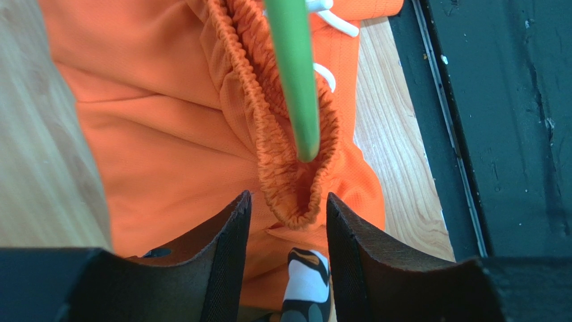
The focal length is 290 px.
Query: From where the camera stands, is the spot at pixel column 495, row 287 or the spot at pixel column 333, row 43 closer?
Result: the spot at pixel column 495, row 287
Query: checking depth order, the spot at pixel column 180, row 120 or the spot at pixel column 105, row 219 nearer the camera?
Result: the spot at pixel column 180, row 120
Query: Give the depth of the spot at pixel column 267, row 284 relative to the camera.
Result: 231 mm
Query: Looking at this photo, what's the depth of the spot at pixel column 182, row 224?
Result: 208 mm
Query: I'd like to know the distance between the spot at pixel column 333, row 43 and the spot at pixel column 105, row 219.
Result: 227 mm
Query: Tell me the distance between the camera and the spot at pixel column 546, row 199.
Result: 237 mm
